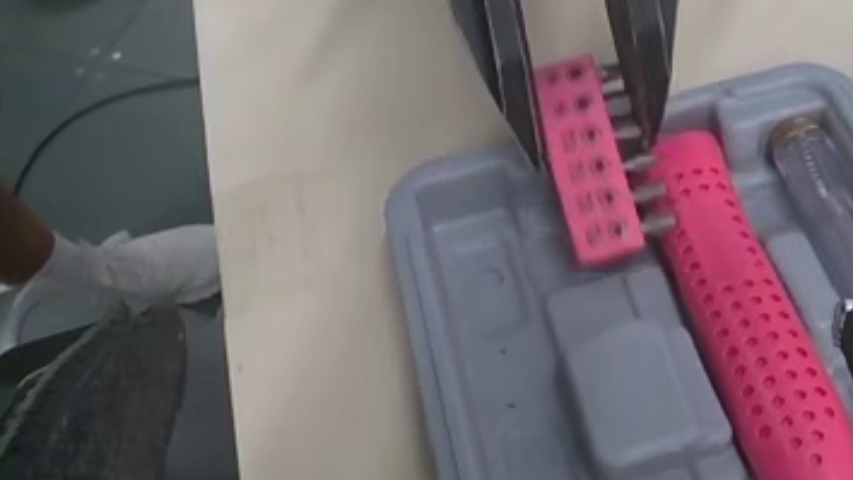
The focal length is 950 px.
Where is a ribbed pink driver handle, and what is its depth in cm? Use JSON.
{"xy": [789, 416], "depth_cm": 19.1}
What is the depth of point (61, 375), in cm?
7.3
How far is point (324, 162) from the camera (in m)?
0.275
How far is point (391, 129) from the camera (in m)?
0.278
